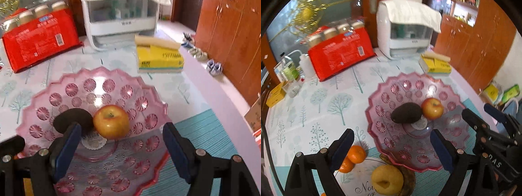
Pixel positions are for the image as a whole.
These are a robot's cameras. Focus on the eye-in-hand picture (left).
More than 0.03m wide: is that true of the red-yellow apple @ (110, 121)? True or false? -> True.
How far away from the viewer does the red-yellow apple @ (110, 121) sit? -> The red-yellow apple @ (110, 121) sits about 22.5cm away.
